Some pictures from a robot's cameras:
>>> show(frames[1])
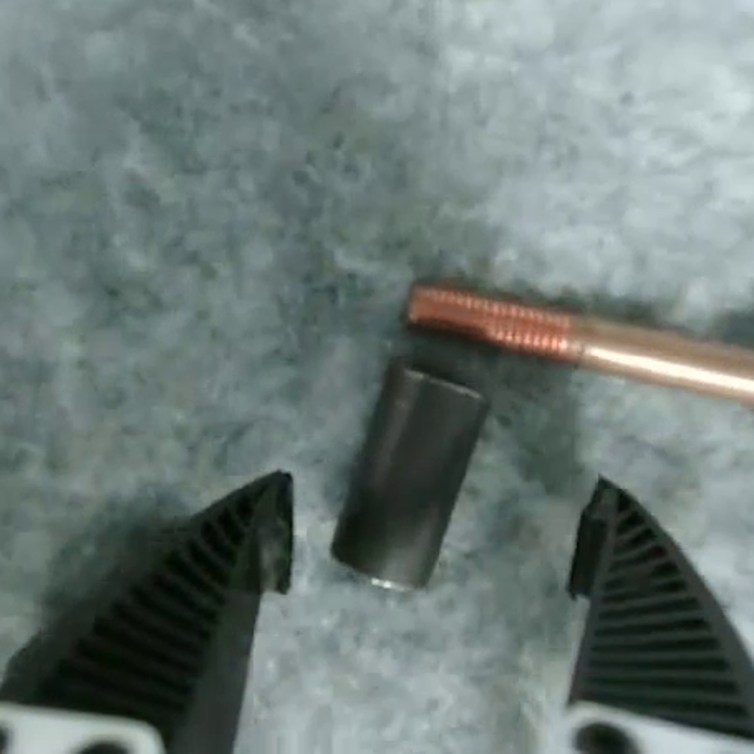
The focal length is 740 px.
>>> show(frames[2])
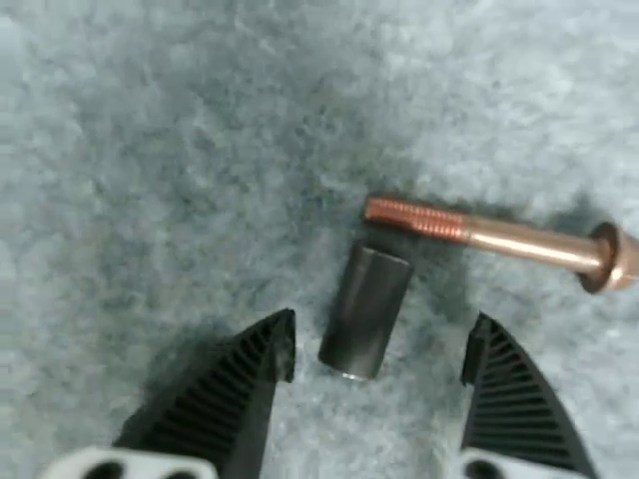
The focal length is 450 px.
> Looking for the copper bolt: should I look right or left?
Right
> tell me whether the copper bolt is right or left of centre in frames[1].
Right
